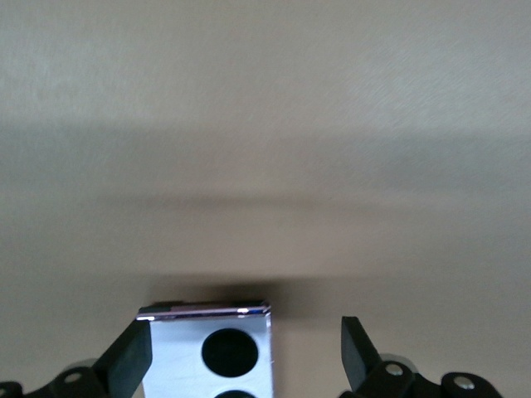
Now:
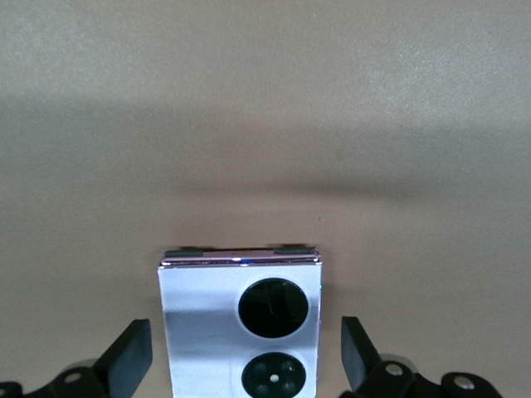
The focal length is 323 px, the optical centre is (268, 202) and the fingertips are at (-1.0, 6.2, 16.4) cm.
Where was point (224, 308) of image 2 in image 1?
[189, 354]
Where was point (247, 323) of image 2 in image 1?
[209, 365]
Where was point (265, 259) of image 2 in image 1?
[222, 313]
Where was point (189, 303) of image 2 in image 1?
[161, 349]
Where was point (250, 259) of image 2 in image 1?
[209, 312]
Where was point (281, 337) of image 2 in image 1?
[239, 376]
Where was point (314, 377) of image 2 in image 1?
out of view
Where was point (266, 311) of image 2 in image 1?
[225, 355]
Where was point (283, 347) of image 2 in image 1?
[241, 385]
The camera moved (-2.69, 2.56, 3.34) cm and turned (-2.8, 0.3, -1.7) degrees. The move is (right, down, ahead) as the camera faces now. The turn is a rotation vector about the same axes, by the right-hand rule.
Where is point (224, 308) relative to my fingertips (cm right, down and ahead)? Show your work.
Same point in image 1: (189, 354)
Lens distortion: small
Corrected for the turn = (189, 354) rotated by (2.8, -0.3, 1.7) degrees = (185, 333)
Shift in x = 185 − 224 = -39 px
Pixels from centre = 185 − 268 = -83 px
Depth = (focal length × move right − pixels from centre × move ahead) / shift = (323 × (-2.69) − (-83) × 3.34) / (-39) = (-868.87 − (-277.22)) / (-39) = -591.65 / (-39) = 15.2 cm
Right of the camera = (x − centre x) × depth / focal length = (224 − 268) × 15.2 / 323 = -2.1 cm
Down from the camera = (y − centre y) × depth / focal length = (308 − 202) × 15.2 / 323 = 5.0 cm
Offset = (right, down, depth) − fingertips = (-2.1, 5.0, 15.2) − (-1.0, 6.2, 16.4) = (-1.1, -1.2, -1.2) cm
Between the fingers? maybe
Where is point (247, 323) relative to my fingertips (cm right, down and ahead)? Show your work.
Same point in image 1: (209, 365)
Lens distortion: small
Corrected for the turn = (209, 365) rotated by (2.8, -0.3, 1.7) degrees = (204, 344)
Shift in x = 204 − 247 = -43 px
Pixels from centre = 204 − 268 = -64 px
Depth = (focal length × move right − pixels from centre × move ahead) / shift = (323 × (-2.69) − (-64) × 3.34) / (-43) = (-868.87 − (-213.76)) / (-43) = -655.11 / (-43) = 15.2 cm
Right of the camera = (x − centre x) × depth / focal length = (247 − 268) × 15.2 / 323 = -1.0 cm
Down from the camera = (y − centre y) × depth / focal length = (323 − 202) × 15.2 / 323 = 5.7 cm
Offset = (right, down, depth) − fingertips = (-1.0, 5.7, 15.2) − (-1.0, 6.2, 16.4) = (0.0, -0.5, -1.2) cm
Between the fingers? yes
